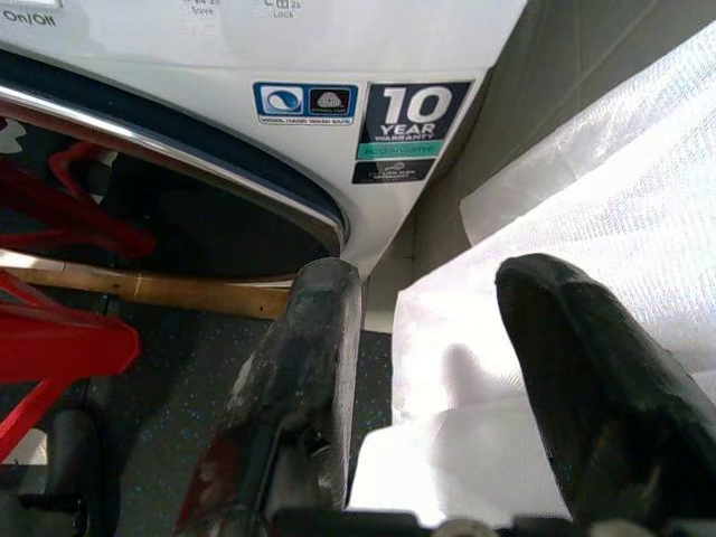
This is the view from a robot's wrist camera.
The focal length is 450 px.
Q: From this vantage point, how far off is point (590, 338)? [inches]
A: ~2.6 in
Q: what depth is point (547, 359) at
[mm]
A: ~79 mm
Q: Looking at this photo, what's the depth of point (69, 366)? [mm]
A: ~559 mm
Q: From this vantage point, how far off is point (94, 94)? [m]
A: ~0.201 m
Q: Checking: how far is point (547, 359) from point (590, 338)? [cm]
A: ~1.4 cm
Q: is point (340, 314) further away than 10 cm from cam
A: No
